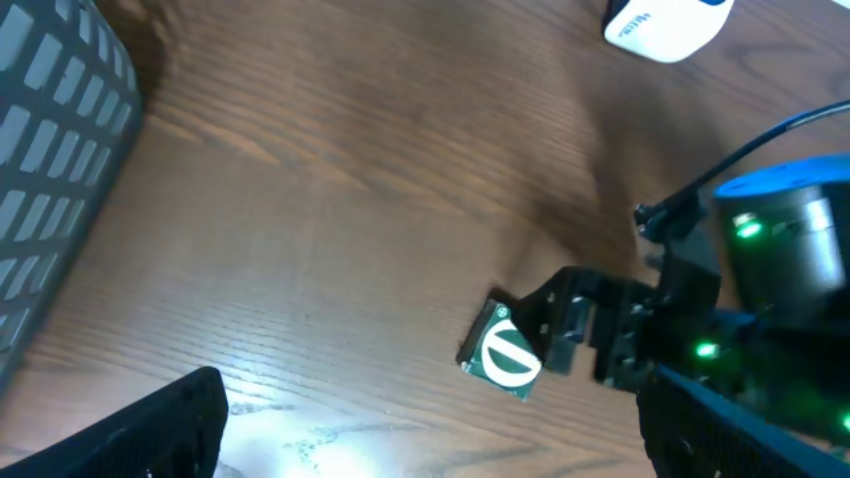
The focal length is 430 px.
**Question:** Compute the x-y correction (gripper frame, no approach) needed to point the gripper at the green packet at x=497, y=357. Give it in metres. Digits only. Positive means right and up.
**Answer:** (0.056, -0.168)

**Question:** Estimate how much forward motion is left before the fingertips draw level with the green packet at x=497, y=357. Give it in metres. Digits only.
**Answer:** 0.203

